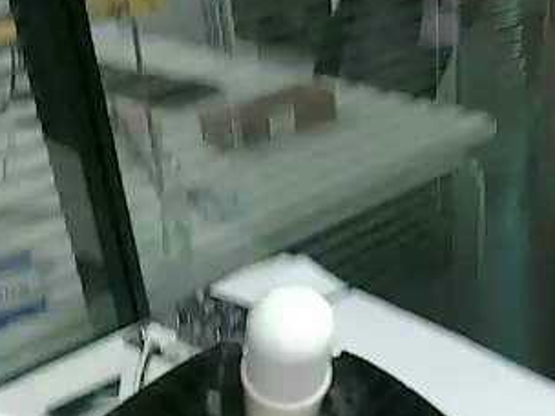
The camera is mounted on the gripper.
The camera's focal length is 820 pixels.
Would the spot at pixel column 453, row 283 be more than 2.8 m from the camera in this shot? Yes or no?
Answer: no
Of the spot at pixel column 473, row 207 and the spot at pixel column 20, row 320, which sits deeper in the scene?
Answer: The farther one is the spot at pixel column 473, row 207.
Who is nearer to the camera, the spot at pixel column 554, row 79 or the spot at pixel column 238, row 190?
Answer: The spot at pixel column 238, row 190, it seems.
Looking at this photo, what's the depth of the spot at pixel column 234, row 75?
Answer: About 0.829 m from the camera.
